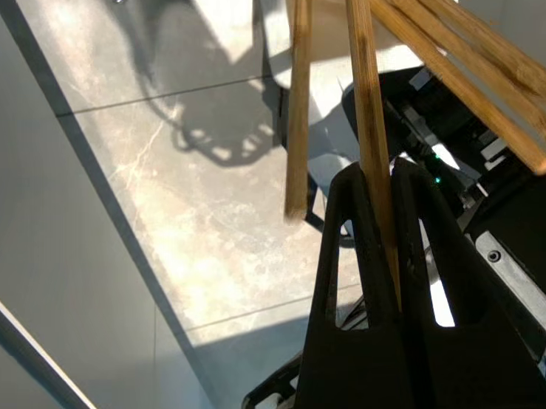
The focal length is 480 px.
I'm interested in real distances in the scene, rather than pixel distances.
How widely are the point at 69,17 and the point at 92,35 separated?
0.115ft

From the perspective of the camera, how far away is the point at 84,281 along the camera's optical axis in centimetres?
68.3

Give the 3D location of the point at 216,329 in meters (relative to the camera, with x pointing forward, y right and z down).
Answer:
(1.144, -0.127, 0.290)

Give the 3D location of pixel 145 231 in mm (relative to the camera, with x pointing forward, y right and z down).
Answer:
(955, -237, 51)

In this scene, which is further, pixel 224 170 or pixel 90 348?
pixel 224 170

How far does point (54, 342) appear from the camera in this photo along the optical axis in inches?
21.66

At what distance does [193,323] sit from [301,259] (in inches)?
11.63

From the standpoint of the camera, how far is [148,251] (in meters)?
0.983

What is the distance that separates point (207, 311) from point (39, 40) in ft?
2.067

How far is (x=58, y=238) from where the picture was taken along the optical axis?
0.644 metres

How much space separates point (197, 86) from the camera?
789 millimetres

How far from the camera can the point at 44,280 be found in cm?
57.4

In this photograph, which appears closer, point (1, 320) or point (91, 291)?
point (1, 320)

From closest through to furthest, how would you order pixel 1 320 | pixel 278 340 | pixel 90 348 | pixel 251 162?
pixel 1 320, pixel 90 348, pixel 251 162, pixel 278 340

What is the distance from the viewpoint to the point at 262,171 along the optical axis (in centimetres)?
89.5

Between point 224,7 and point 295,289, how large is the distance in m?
0.620

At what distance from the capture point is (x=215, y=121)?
2.718 ft

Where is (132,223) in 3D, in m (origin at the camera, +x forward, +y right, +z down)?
(0.940, -0.255, 0.034)

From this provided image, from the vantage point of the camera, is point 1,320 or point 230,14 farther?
point 230,14

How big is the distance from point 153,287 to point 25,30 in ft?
1.777

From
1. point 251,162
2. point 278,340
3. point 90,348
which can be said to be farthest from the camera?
point 278,340

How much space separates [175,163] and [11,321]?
43.4 cm

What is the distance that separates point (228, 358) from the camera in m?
1.215
